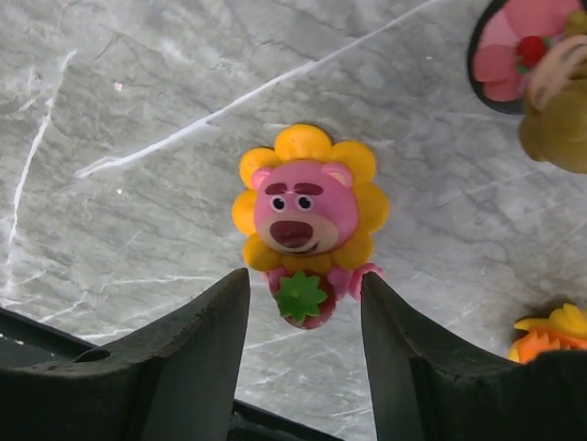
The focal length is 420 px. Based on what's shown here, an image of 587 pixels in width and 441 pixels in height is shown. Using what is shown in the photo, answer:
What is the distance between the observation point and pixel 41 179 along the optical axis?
0.548 ft

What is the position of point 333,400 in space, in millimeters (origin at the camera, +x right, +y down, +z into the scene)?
(27, 121, 278)

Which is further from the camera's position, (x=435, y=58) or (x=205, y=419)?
(x=435, y=58)

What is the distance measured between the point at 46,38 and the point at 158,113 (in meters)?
0.04

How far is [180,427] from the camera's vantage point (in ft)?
0.26

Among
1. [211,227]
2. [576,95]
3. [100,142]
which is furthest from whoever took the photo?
[211,227]

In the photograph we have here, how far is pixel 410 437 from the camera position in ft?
0.21

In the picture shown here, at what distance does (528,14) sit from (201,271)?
0.16 meters

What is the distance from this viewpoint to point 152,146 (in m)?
0.16

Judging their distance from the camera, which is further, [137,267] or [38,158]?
[137,267]

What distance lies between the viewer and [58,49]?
135 mm

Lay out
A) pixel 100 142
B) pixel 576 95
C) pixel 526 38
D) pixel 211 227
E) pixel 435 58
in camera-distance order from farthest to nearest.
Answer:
pixel 211 227
pixel 100 142
pixel 435 58
pixel 526 38
pixel 576 95

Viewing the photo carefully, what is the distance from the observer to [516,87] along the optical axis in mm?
120

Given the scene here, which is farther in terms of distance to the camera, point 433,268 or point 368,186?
point 433,268

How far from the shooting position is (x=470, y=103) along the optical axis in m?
0.14

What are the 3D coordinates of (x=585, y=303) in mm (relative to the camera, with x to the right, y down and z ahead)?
(154, 44, 210)

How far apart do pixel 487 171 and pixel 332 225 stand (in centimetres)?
6.9

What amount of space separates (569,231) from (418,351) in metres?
0.14

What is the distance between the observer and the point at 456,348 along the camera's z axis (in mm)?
76

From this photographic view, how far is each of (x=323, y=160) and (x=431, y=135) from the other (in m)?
0.04

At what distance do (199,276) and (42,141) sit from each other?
0.08 metres

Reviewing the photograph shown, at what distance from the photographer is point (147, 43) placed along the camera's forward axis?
0.436 ft

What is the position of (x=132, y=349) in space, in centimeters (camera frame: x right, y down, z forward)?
(-3.0, 2.4, 8.0)
